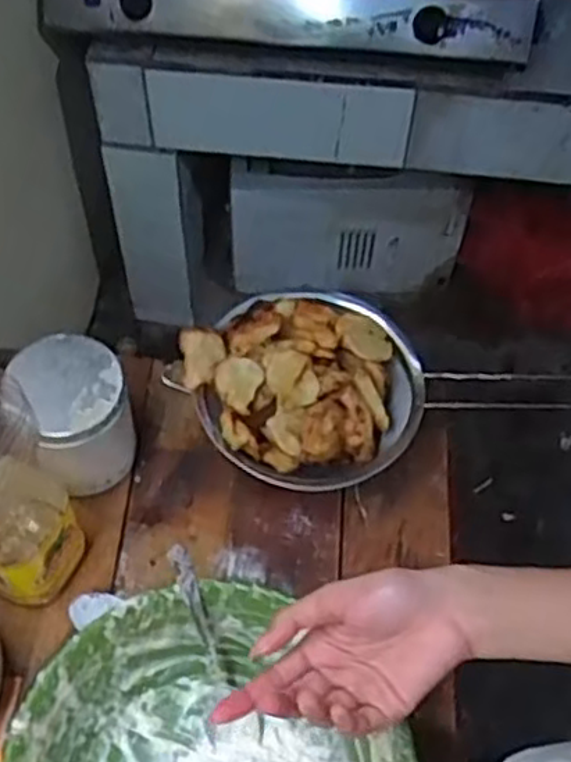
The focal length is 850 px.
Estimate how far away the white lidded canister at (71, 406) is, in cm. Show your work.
Endpoints: (47, 336), (112, 490)
True size ≈ 13.0 cm
Apparent size = √((112 - 47)² + (490 - 336)²) = 167 px
Depth = focal length · true size / apparent size = 850 · 13.0 / 167 = 66.2 cm
